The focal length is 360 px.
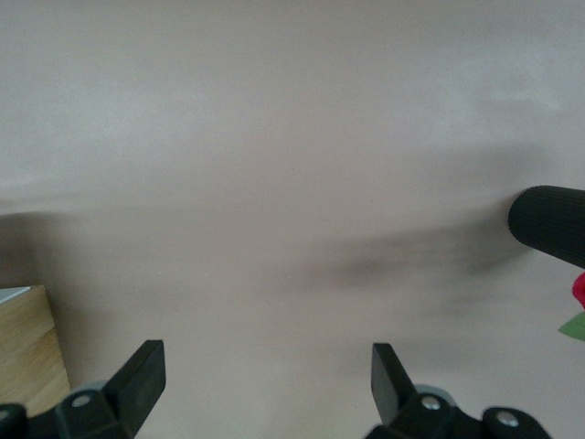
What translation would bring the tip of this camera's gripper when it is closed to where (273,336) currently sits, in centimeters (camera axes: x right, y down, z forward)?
(-2.5, 13.3, 42.9)

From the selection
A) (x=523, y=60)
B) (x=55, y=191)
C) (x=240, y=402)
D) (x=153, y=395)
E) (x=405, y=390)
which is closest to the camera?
(x=405, y=390)

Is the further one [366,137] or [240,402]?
[240,402]

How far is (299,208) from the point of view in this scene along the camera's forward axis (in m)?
0.547

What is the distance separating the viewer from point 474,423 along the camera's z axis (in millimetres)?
102

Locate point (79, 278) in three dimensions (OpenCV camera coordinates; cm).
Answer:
(-35.6, 9.5, 57.8)

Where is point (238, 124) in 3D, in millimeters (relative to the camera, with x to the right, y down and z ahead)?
(-84, -143, 524)

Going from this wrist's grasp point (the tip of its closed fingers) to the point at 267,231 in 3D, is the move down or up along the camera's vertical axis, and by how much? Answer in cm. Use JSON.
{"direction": "up", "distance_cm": 4.3}

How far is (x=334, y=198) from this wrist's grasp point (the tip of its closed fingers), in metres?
0.398

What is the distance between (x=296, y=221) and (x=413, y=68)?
281 millimetres

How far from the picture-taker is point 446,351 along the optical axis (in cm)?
59.3

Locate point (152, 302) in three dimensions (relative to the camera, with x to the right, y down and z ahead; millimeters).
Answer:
(-237, 135, 585)

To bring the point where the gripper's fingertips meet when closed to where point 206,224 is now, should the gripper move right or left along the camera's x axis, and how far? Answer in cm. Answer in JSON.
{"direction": "left", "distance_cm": 12.9}

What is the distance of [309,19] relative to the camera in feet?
1.616

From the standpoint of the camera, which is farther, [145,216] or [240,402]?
[240,402]

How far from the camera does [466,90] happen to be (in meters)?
0.508

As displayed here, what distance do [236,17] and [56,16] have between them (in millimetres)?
257

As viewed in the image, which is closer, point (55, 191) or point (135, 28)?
point (135, 28)

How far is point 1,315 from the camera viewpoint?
1.614 ft

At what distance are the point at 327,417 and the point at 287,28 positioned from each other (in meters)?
0.637

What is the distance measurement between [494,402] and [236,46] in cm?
72.0

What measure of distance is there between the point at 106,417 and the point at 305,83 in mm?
489

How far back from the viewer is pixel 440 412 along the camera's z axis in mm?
100

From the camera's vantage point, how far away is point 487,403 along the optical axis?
24.07 inches

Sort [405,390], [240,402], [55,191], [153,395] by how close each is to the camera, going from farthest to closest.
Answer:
[240,402], [55,191], [153,395], [405,390]

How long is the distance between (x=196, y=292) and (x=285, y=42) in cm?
40.7

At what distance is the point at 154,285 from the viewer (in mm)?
579
